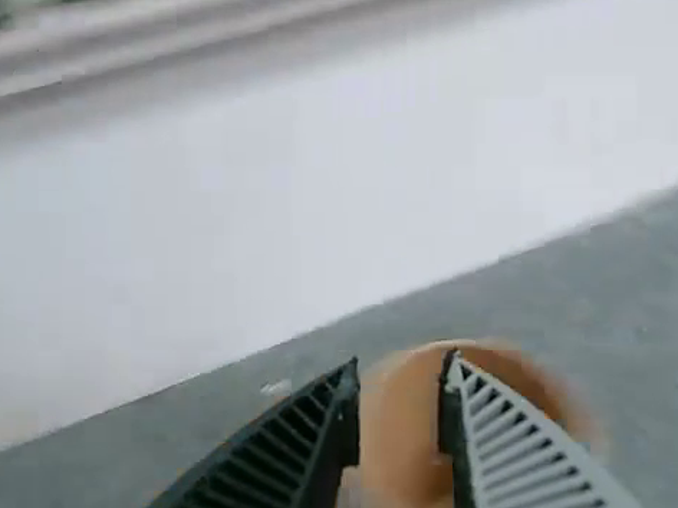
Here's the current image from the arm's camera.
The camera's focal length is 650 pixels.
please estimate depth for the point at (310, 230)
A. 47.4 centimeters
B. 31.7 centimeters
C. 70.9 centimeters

A

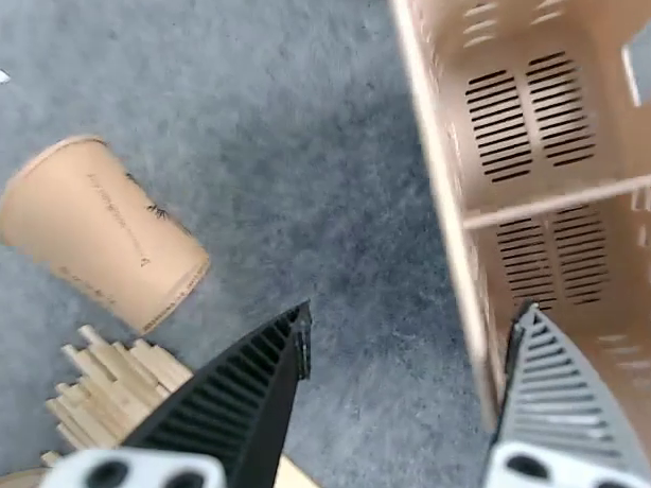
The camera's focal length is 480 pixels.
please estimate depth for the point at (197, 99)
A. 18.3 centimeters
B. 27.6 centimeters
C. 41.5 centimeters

B

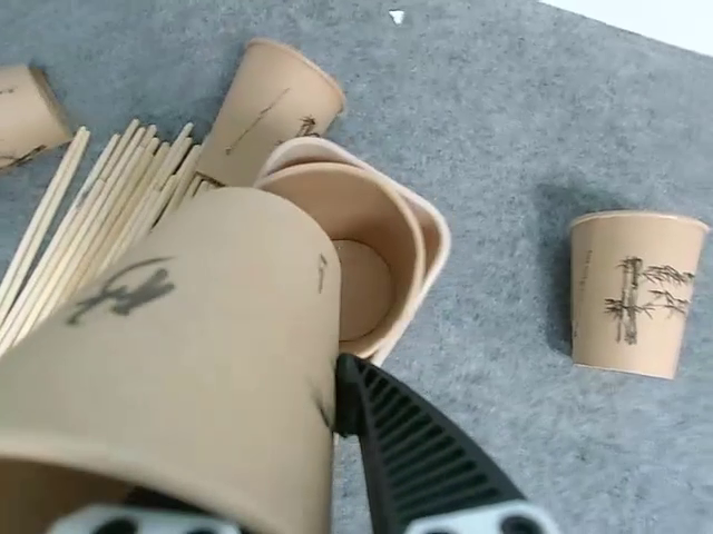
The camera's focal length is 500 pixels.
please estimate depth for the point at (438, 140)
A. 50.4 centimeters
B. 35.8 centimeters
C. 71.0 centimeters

B

